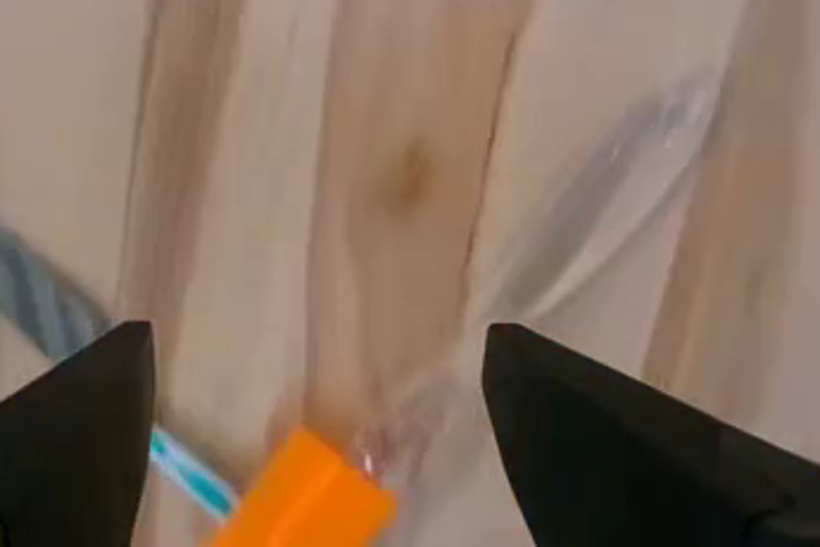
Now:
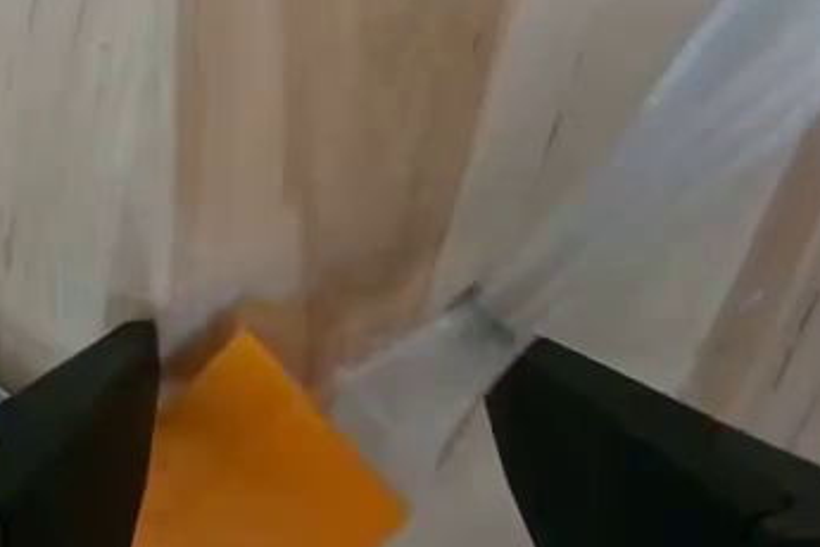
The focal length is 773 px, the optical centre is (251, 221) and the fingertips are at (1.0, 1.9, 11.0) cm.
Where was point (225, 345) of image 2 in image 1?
[295, 428]
